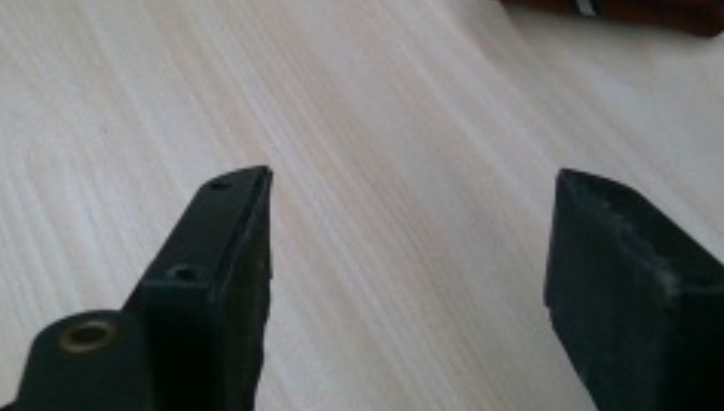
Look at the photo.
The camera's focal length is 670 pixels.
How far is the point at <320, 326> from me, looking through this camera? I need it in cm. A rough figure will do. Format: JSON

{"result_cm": 19}

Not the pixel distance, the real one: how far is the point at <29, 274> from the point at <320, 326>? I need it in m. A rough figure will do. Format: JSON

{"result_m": 0.09}

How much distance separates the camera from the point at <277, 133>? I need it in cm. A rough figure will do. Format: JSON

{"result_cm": 20}

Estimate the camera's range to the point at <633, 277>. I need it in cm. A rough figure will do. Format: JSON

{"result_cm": 8}

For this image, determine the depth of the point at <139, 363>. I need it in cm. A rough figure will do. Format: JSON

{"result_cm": 7}

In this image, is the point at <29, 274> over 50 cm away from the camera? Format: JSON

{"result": false}

